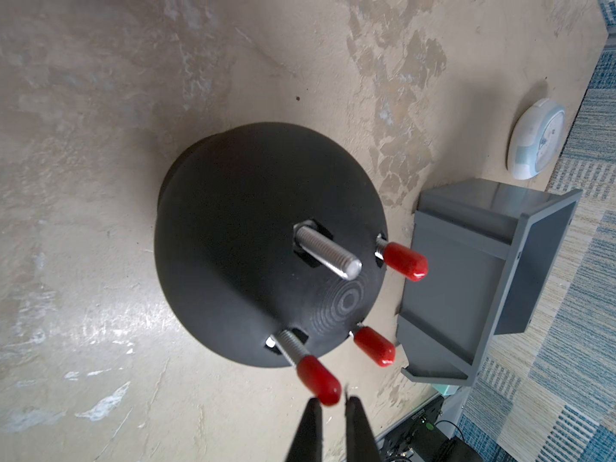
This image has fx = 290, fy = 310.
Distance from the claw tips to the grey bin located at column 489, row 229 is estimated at 23.7 cm.
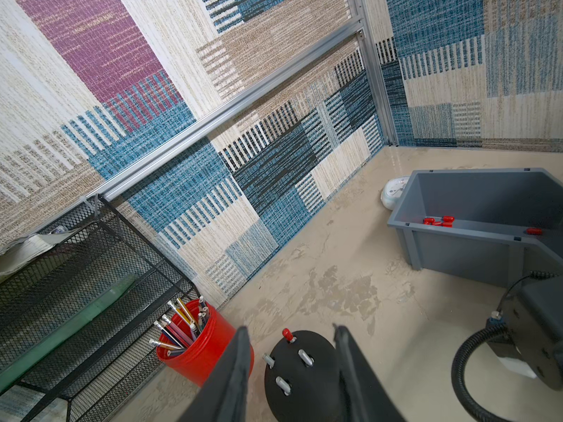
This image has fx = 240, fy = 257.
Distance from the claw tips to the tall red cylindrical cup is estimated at 37.9 cm.
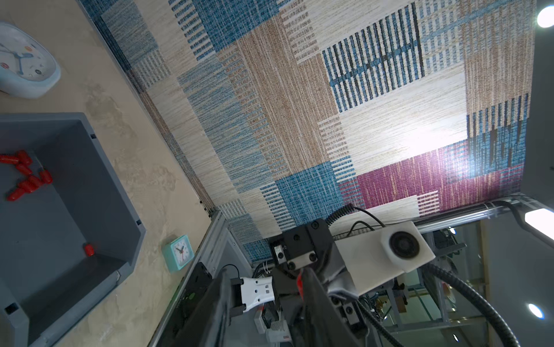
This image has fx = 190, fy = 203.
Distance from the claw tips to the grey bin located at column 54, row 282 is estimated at 37.3 cm.
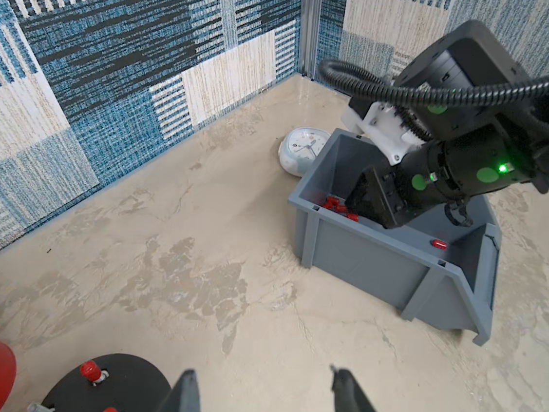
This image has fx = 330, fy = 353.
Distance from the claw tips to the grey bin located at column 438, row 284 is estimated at 30.4 cm.
